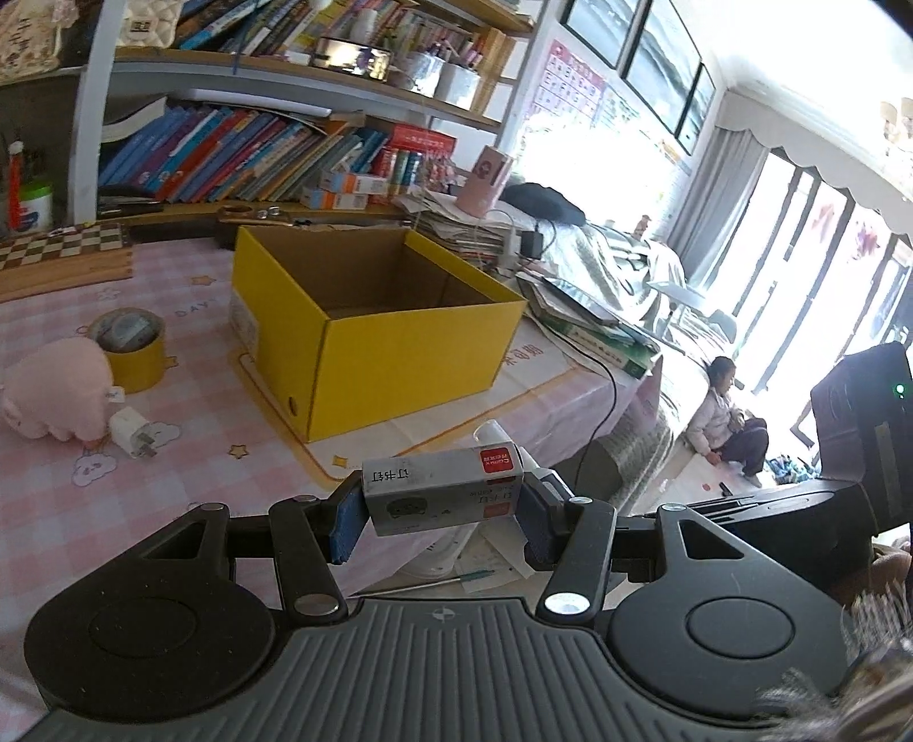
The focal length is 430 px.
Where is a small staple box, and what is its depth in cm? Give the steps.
Location: (464, 485)
Endpoints: (365, 499), (522, 478)
Apparent size = √((522 - 365)² + (499 - 478)²) = 158 px
Actual size ≈ 5.0 cm
Depth = focal length · actual size / apparent size = 430 · 5.0 / 158 = 13.6 cm
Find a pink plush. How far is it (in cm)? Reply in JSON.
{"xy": [74, 400], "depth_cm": 22.4}
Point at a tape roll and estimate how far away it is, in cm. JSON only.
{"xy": [137, 369], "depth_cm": 30.6}
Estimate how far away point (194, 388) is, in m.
0.35
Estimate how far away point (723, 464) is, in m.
2.13
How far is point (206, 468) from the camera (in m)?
0.28
